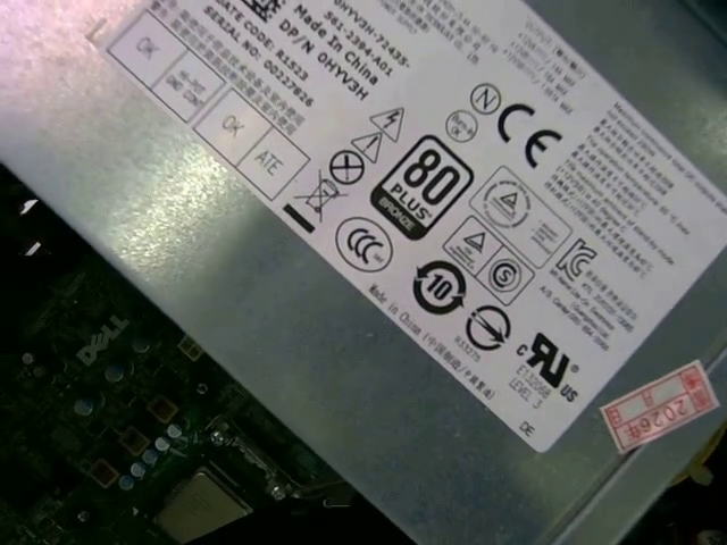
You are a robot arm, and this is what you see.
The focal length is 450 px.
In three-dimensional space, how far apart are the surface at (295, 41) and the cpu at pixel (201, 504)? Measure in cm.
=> 19.5 centimetres
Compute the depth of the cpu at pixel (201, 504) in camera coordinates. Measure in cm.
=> 19.1 centimetres
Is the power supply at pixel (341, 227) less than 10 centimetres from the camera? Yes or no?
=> yes
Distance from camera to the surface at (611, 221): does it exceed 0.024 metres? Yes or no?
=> yes
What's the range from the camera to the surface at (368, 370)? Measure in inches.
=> 2.3 inches
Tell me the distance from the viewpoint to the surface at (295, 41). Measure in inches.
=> 2.3 inches
